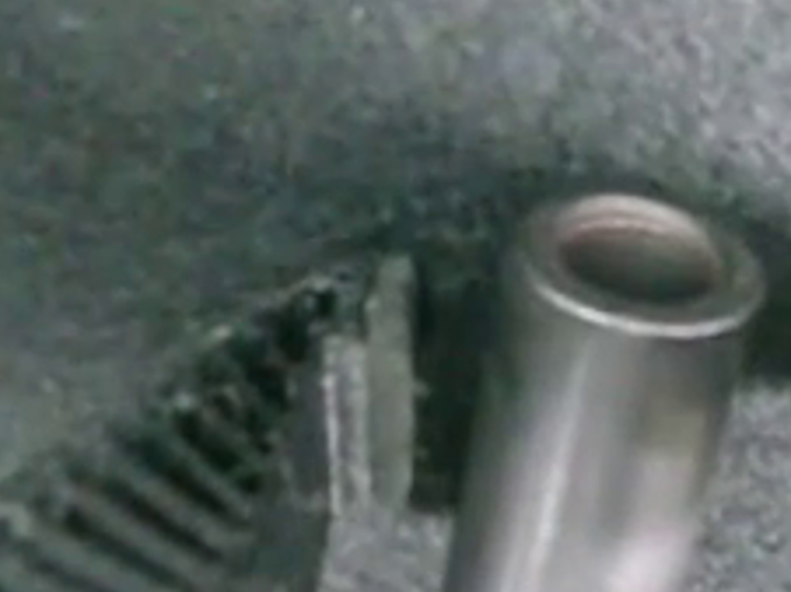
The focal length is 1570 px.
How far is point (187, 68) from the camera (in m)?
0.130
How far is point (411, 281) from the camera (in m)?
0.135
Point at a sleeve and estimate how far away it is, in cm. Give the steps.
Pixel: (600, 457)
Edge pixels: (478, 415), (707, 478)
Size in the image = sqrt((707 - 478)**2 + (478 - 415)**2) = 238 px
True size ~ 1.9 cm
Depth = focal length * true size / size in the image = 1570 * 1.9 / 238 = 12.5 cm
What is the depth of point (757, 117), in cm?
13.1
